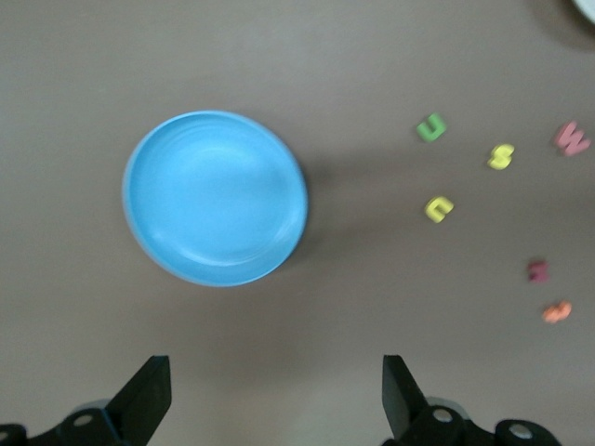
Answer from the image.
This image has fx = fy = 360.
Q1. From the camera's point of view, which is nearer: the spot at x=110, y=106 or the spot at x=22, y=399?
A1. the spot at x=110, y=106

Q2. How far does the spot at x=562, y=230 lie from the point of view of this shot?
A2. 42.7cm

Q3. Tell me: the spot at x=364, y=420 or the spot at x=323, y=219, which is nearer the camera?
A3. the spot at x=323, y=219

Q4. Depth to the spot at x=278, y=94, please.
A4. 37.7cm

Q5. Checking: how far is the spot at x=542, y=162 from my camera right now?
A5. 40.1cm

